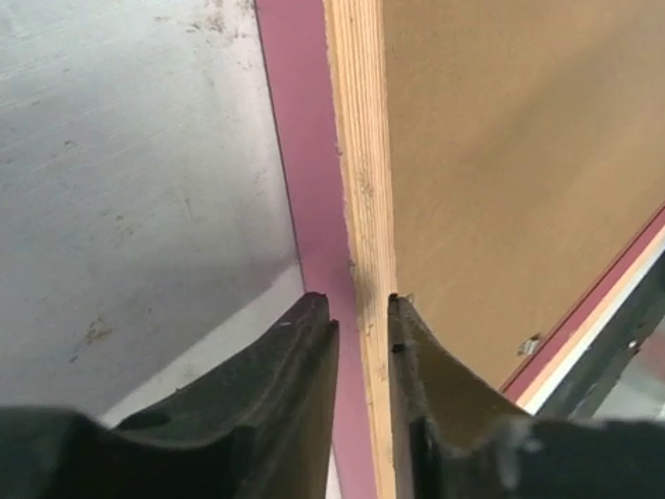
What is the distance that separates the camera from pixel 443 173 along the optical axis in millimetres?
185

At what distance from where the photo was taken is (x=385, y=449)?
0.198m

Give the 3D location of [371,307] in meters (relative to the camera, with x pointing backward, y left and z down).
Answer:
(-0.159, -0.011, 0.015)

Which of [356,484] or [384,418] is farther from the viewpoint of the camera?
[356,484]

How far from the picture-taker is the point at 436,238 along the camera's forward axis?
19.7 centimetres

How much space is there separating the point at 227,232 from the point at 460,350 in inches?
5.45

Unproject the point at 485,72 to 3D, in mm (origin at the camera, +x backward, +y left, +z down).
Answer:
(-181, -47, -54)

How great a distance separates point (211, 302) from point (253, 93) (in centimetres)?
5.0

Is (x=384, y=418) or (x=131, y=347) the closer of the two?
(x=131, y=347)

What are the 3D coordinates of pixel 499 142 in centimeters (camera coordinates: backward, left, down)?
(-20.4, -5.8, -3.7)

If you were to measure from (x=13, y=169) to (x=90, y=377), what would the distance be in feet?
0.160

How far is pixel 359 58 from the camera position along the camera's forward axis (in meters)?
0.121

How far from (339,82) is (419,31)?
0.140 ft

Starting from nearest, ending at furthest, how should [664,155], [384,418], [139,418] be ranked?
[139,418] < [384,418] < [664,155]

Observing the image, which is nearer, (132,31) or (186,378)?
(132,31)

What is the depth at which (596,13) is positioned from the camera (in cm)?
22.4

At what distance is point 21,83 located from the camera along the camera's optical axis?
98 millimetres

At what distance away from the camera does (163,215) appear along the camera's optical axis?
0.127 metres

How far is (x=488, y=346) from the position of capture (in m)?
0.270

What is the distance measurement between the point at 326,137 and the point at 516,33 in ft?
0.305

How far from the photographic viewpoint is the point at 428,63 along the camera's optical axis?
159 mm

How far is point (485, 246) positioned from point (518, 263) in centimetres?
4.0

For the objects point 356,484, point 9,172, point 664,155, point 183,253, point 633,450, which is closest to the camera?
point 633,450
